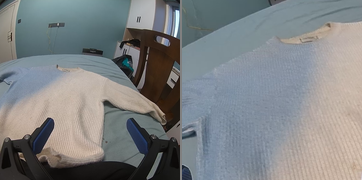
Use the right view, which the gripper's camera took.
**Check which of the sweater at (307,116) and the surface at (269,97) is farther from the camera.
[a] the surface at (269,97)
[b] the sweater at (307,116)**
[a]

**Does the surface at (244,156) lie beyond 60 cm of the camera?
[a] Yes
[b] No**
[b]

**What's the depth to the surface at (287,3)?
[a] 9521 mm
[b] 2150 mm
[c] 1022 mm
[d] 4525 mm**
[c]

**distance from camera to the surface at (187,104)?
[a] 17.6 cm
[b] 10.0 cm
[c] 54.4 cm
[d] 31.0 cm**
[c]

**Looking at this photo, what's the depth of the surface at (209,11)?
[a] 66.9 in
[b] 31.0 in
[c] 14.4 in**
[a]

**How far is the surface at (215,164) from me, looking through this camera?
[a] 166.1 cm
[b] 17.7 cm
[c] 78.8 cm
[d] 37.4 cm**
[d]

